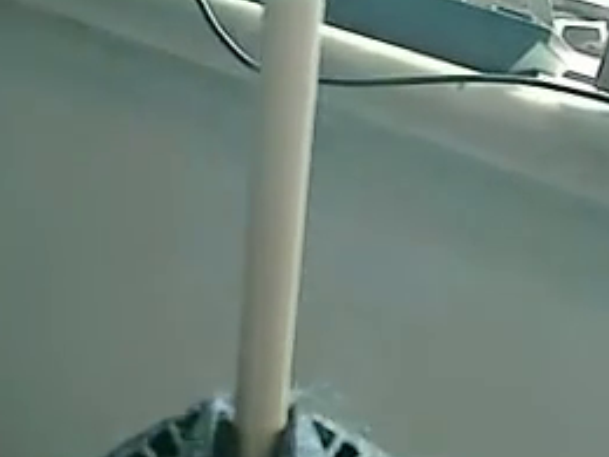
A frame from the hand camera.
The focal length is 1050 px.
[INFO] closest between the point at (572, 240) and the point at (36, 158): The point at (572, 240)
[INFO] sensor-to-point at (22, 62) distance: 50 cm
[INFO] camera depth of the point at (12, 406): 53 cm
[INFO] camera-nearest of the point at (176, 134) and the point at (329, 31): The point at (329, 31)
[INFO] the point at (106, 326) depth (from camera): 49 cm
[INFO] true distance the point at (106, 326) to the point at (176, 134): 10 cm
